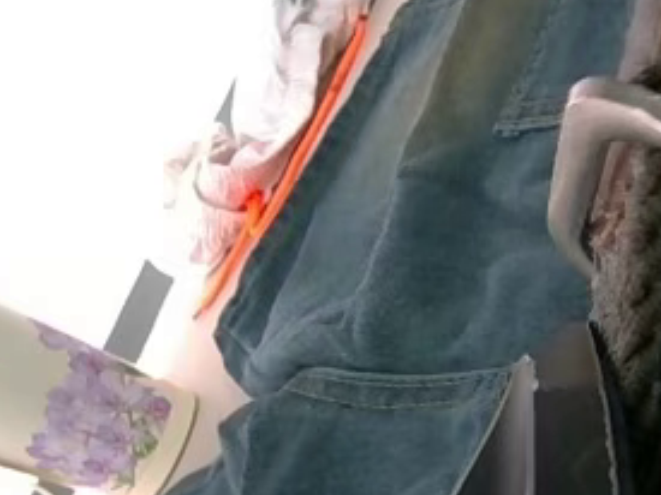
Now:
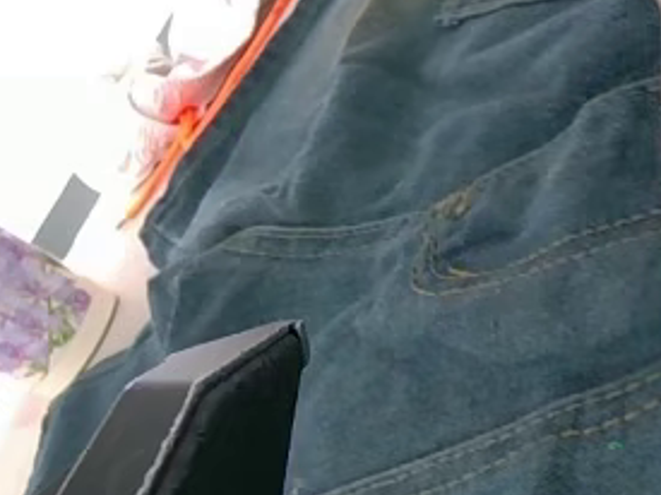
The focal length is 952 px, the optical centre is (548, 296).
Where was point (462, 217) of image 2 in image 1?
hidden
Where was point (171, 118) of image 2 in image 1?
[238, 206]
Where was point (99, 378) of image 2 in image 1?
out of view
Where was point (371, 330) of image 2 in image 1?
out of view
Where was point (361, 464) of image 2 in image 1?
out of view
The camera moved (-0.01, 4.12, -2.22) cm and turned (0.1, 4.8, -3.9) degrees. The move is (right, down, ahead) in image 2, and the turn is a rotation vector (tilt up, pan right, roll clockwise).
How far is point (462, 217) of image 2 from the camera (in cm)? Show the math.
Match in image 1: hidden, so can't triangulate
Depth by eye: about 24.0 cm
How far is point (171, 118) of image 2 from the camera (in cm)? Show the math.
Match in image 1: (238, 206)
Lens distortion: small
With the camera's turn undone = (238, 206) rotated by (-0.1, -4.8, 3.9) degrees = (154, 181)
Disparity in y = 181 - 118 = 63 px
Pixels from centre = 181 - 296 = -115 px
Depth = (focal length * move down - pixels from centre * move ahead) / disparity = (952 * 4.12 - (-115) * (-2.22)) / 63 = (3922.24 - 255.3) / 63 = 3666.94 / 63 = 58.2 cm
